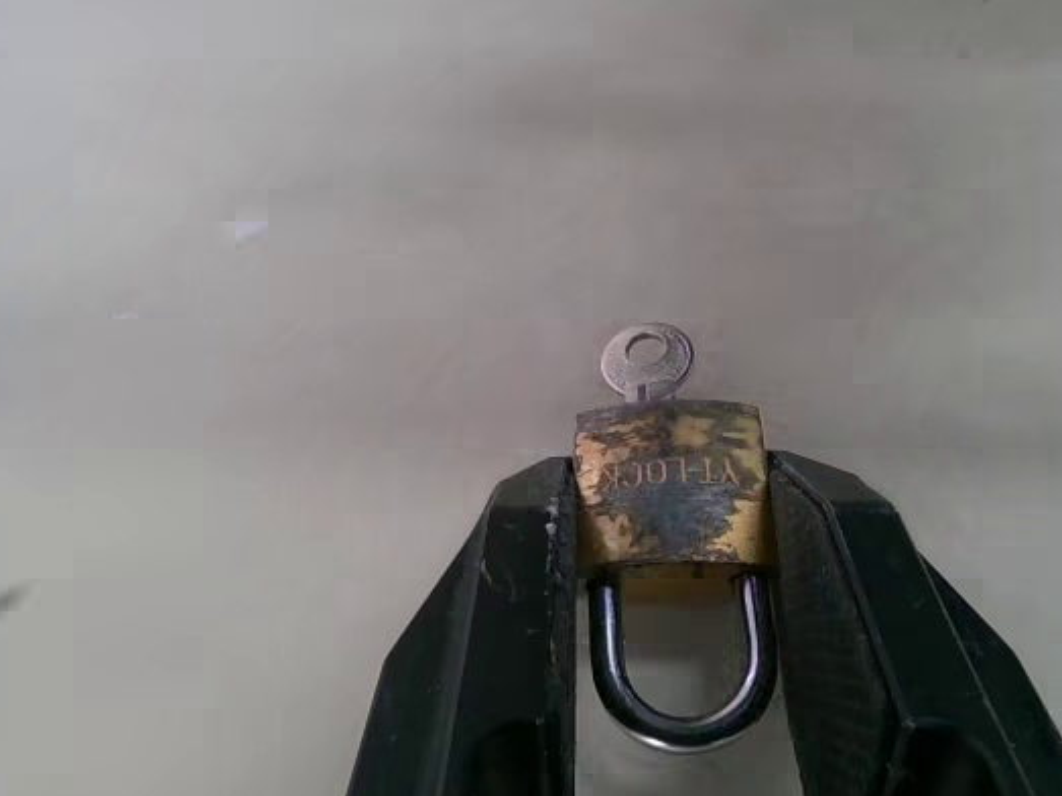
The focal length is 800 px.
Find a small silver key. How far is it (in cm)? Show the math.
Position in the image: (648, 360)
Opposite edges: (600, 362), (693, 362)
Span in pixels = 693 - 600 = 93 px
True span ≈ 1.4 cm
Depth = focal length · true span / span in pixels = 800 · 1.4 / 93 = 12.0 cm
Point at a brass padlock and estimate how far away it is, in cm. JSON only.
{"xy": [673, 488], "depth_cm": 9.2}
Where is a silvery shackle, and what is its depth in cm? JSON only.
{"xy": [685, 687], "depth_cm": 9.5}
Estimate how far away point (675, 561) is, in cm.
8.8
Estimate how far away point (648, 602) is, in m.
0.10
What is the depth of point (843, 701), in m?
0.07
